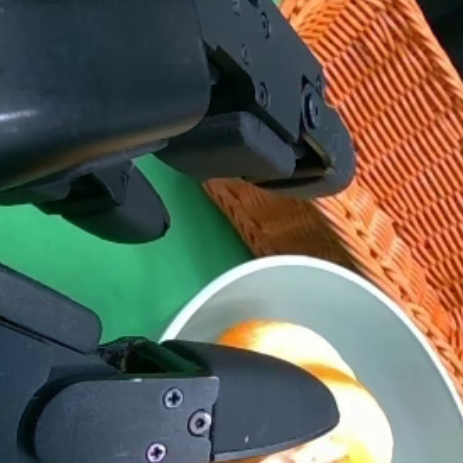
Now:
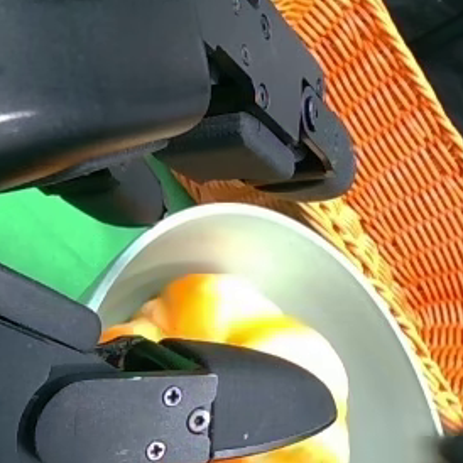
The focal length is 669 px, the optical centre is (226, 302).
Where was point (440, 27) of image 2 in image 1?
out of view
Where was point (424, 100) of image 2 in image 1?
[459, 102]
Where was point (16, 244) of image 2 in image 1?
[54, 281]
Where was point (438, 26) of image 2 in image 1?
out of view
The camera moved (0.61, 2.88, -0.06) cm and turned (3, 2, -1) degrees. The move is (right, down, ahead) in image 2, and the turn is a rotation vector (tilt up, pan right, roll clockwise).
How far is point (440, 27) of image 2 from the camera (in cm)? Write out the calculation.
In image 1: out of view, so can't triangulate
Depth ≈ 81.1 cm
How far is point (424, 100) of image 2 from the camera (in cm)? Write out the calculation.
In image 1: (459, 102)
Lens distortion: small
Without the rotation = (459, 102) rotated by (-3, -2, 1) degrees = (433, 145)
Shift in y = 145 − 100 = 45 px
Pixels from centre = 145 − 302 = -157 px
Depth = (focal length × move down − pixels from centre × move ahead) / shift = (669 × 2.88 − (-157) × (-0.06)) / 45 = (1926.72 − 9.42) / 45 = 1917.3 / 45 = 42.6 cm
